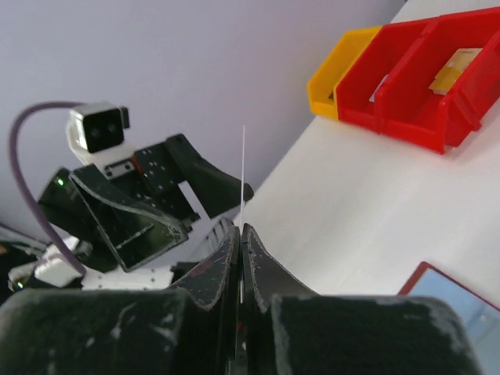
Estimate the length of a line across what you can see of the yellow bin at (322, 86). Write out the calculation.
Physical span ~ 19.1 cm
Opposite edges: (316, 114), (356, 30)
Span in the image = sqrt((356 - 316)**2 + (114 - 30)**2) = 93 px
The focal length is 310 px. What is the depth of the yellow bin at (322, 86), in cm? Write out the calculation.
Distance = focal length * physical span / span in the image = 310 * 19.1 / 93 = 63.7 cm
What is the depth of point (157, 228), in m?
0.238
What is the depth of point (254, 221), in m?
0.714
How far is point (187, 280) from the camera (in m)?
0.083
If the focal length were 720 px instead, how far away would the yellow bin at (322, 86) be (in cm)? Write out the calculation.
Distance = focal length * physical span / span in the image = 720 * 19.1 / 93 = 147.9 cm
